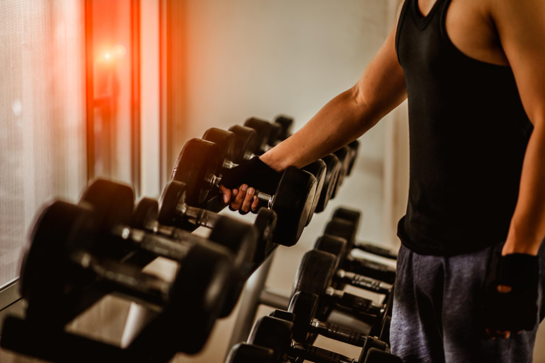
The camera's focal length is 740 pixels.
How far into the scene is the black dumbbell weight plate at [199, 295], counting from the camera?
a: 1.06 metres
b: 0.52 metres
a
Straight-line distance, the black dumbbell weight plate at [199, 295] to the black workout glove at [519, 295]?
a: 0.59 metres
b: 1.09 metres
c: 0.32 metres
d: 2.02 metres
a
What's the straight distance from the spot at pixel [8, 189] over to the dumbbell at [101, 275]?
a: 1.86 metres
b: 0.89 metres
c: 3.88 metres
d: 0.43 metres
b
depth of the dumbbell at [101, 275]
a: 0.55 metres
b: 1.12 metres
c: 2.29 metres
d: 4.70 metres
b
If you measured straight from the spot at pixel [521, 224] to the spot at pixel [501, 309] with a ruler, what would you get?
a: 0.24 metres
b: 0.16 metres
b
